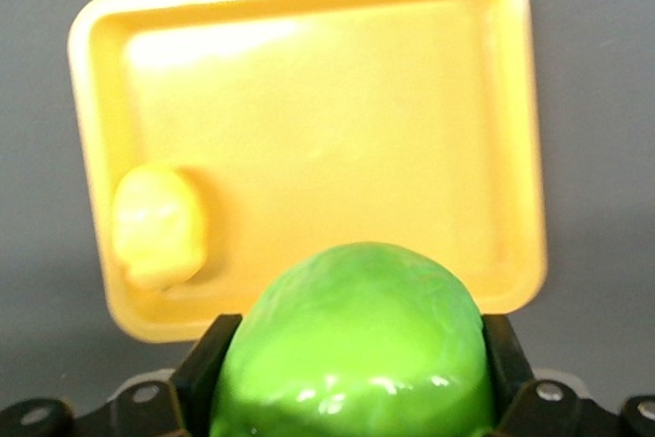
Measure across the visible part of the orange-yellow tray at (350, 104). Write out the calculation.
Physical span ≈ 32.9 cm
Edge pixels: (87, 167), (535, 129)
Span in the image = √((535 − 87)² + (167 − 129)²) = 450 px
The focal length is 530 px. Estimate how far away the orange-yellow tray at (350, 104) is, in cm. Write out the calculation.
Depth = focal length × physical span ÷ span in the image = 530 × 32.9 ÷ 450 = 38.7 cm
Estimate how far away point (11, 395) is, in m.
0.43
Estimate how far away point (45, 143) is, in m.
0.41
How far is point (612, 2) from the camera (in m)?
0.40
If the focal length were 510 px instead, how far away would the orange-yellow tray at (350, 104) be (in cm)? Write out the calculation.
Depth = focal length × physical span ÷ span in the image = 510 × 32.9 ÷ 450 = 37.3 cm
